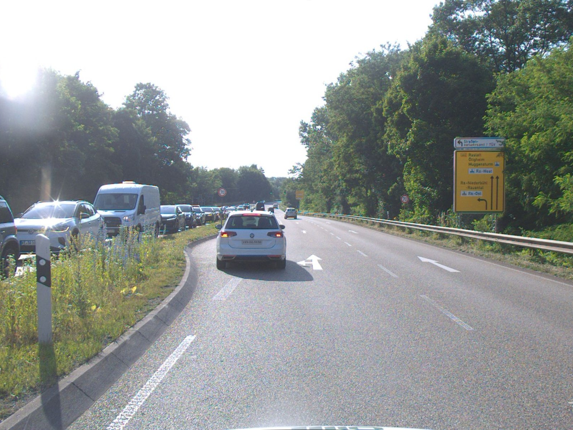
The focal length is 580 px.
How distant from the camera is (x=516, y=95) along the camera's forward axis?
32.7m

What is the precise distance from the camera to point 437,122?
42.1 m

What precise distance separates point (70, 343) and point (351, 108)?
5657cm

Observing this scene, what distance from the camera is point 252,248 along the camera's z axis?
13.5 m

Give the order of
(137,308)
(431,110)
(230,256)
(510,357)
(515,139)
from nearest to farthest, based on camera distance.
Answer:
(510,357), (137,308), (230,256), (515,139), (431,110)

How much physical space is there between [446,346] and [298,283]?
223 inches

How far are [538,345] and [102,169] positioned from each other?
189 ft

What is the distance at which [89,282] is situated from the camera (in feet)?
31.0

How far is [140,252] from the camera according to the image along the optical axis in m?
13.7

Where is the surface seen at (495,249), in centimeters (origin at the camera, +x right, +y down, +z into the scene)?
(761, 120, 2084)

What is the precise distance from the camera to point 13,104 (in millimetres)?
41373

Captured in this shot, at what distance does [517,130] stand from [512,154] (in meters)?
1.24

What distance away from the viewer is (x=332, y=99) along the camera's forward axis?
194ft

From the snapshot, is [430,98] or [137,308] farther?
[430,98]

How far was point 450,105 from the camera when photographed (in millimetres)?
38512

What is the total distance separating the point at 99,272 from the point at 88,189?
64156 mm

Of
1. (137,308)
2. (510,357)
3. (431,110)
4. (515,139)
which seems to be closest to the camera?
(510,357)

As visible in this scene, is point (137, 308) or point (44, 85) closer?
point (137, 308)

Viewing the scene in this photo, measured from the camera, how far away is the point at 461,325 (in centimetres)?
769

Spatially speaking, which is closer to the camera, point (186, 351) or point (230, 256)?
point (186, 351)

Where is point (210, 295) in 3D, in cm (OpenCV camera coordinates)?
(-134, 134, 1023)

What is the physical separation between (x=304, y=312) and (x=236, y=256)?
523 cm

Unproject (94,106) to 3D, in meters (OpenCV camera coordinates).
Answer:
(-19.99, -10.75, 60.93)
